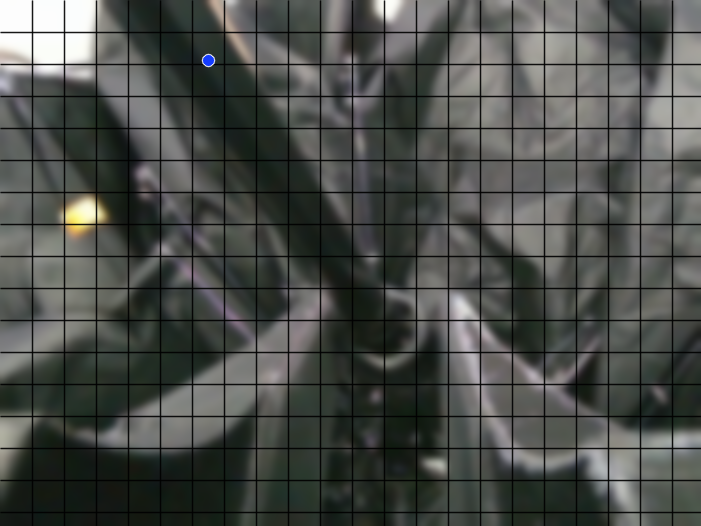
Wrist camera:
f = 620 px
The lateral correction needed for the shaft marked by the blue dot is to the left.
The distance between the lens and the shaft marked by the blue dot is 7.5 cm.
